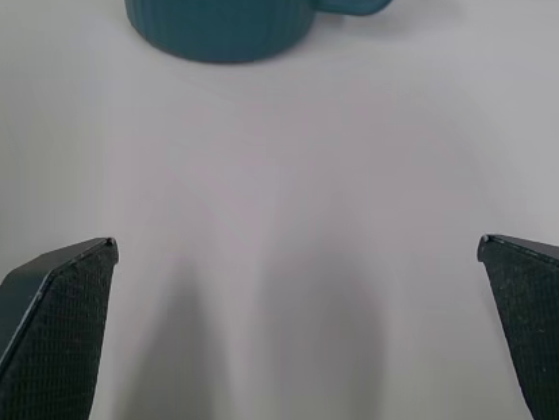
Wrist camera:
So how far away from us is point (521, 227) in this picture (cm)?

15.5 centimeters

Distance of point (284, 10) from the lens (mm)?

181 millimeters

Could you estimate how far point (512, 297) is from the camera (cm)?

9.3 centimeters

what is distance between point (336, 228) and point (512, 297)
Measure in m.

0.061 meters

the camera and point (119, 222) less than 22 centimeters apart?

yes

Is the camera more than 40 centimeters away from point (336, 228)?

no

